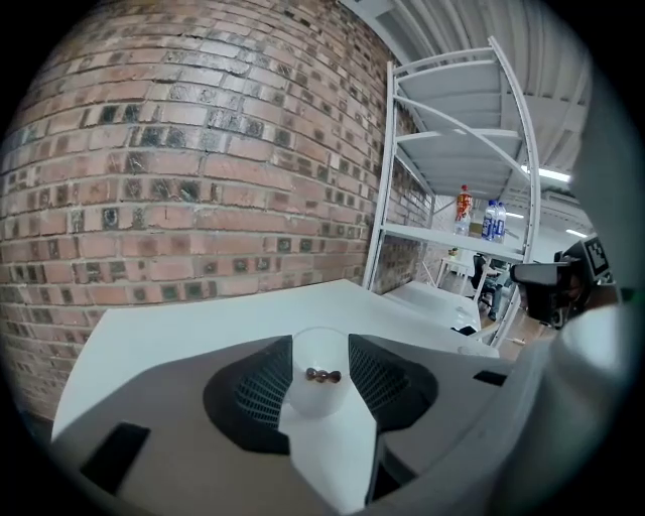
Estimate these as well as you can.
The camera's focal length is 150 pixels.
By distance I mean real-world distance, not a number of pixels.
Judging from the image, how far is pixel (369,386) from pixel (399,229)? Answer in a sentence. I'd say 0.622 m.
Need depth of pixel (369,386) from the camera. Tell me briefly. Approximately 0.073 m.
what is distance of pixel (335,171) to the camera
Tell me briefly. Maybe 0.493 m.
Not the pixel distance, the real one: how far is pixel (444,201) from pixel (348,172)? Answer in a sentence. I get 1.311 m.
